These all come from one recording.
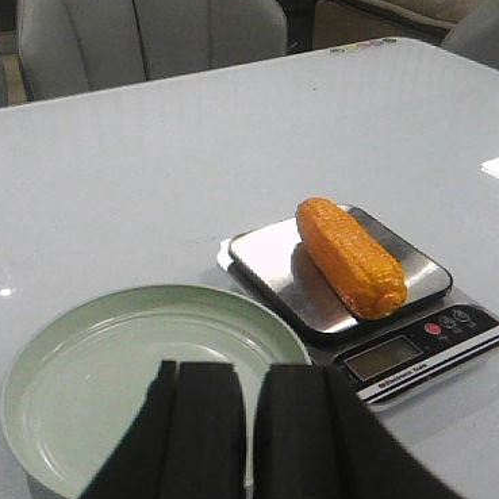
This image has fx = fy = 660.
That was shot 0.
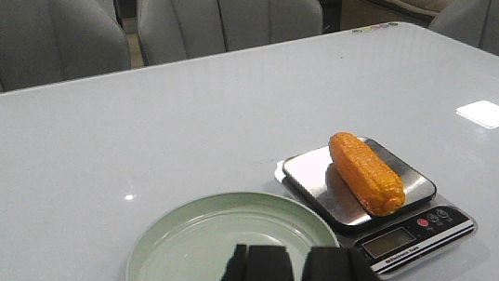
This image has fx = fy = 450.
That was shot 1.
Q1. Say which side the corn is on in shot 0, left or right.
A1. right

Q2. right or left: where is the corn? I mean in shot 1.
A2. right

